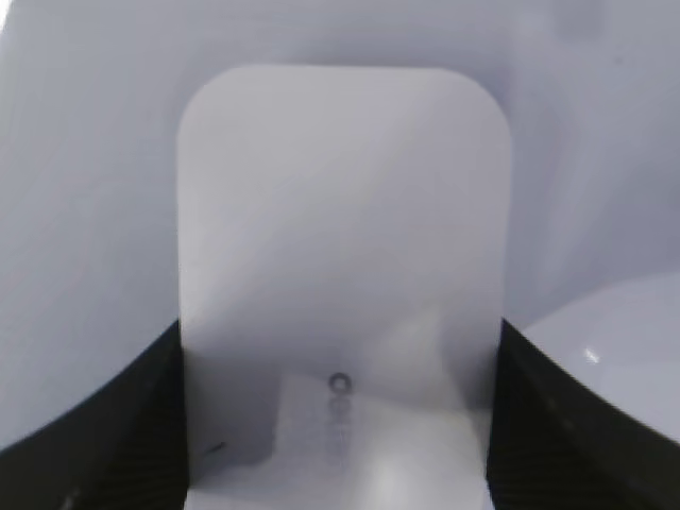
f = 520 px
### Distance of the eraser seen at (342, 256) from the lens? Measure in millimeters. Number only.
104

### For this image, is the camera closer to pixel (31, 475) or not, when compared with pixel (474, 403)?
yep

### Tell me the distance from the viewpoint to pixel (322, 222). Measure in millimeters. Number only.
103

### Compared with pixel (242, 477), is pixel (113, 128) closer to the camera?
nope

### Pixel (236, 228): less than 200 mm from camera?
yep

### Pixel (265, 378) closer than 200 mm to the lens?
yep

